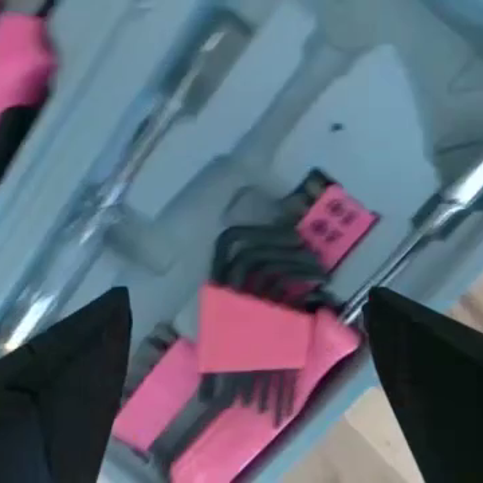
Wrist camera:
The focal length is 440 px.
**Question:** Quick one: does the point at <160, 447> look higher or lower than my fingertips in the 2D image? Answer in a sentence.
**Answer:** In the 2D image, the point at <160, 447> appears lower than the fingertips.

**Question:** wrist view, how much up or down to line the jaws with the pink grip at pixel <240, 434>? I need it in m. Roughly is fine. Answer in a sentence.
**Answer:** The vertical component of the pink grip at pixel <240, 434>'s offset from the gripper axis, in the wrist image, is 0.06 m down.

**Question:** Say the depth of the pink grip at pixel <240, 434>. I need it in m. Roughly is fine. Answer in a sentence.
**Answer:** From the lens, the pink grip at pixel <240, 434> is about 0.15 m away.

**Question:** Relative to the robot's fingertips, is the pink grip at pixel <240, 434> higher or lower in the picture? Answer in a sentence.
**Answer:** In the picture, the pink grip at pixel <240, 434> appears lower than the robot's fingertips.

